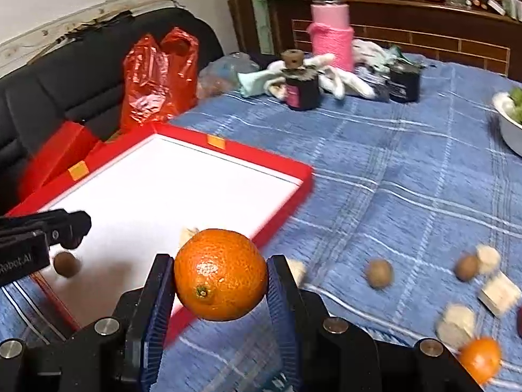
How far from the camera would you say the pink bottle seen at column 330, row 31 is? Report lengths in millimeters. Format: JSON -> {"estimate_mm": 468}
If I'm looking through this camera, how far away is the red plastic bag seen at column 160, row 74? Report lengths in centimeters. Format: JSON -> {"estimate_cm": 87.4}
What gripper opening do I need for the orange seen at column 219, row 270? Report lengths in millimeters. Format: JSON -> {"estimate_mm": 31}
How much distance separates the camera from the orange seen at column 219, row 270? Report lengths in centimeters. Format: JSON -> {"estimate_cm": 10.0}
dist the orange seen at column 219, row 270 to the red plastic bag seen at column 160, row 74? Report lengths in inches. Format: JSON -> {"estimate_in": 33.5}
